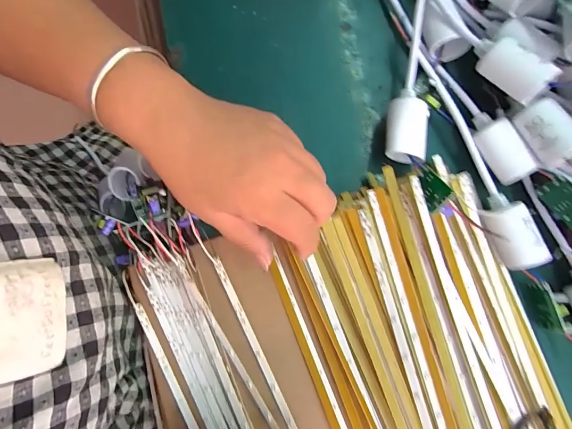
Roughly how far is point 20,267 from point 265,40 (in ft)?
0.83

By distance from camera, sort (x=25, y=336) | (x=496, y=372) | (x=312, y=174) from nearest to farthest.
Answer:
(x=25, y=336) < (x=312, y=174) < (x=496, y=372)

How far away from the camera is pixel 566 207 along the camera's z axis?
0.27 metres

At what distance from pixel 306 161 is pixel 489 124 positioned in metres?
0.15

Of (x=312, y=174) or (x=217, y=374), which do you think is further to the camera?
(x=217, y=374)

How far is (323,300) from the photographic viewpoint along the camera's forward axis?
26.8cm

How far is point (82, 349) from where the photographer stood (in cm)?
19.8

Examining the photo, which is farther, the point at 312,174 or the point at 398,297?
the point at 398,297

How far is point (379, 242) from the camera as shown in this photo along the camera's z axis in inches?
10.05

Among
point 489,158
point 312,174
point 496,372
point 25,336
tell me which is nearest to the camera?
point 25,336

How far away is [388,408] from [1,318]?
23.6cm

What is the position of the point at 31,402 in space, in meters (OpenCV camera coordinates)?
(-0.127, 0.093, 0.172)

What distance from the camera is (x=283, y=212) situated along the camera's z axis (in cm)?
20.8

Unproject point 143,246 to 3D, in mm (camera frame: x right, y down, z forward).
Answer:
(-110, 24, 271)

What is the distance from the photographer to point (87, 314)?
0.21 metres

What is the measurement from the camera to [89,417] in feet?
0.65

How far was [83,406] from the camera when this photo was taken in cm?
19.1

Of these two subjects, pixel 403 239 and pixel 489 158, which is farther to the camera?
pixel 489 158

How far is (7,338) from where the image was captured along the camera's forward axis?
0.538ft

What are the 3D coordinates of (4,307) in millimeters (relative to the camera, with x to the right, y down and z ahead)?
(-132, 44, 161)

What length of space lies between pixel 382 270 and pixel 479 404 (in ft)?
0.34

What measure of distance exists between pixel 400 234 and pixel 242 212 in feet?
0.38

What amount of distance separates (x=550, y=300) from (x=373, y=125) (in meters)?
0.18
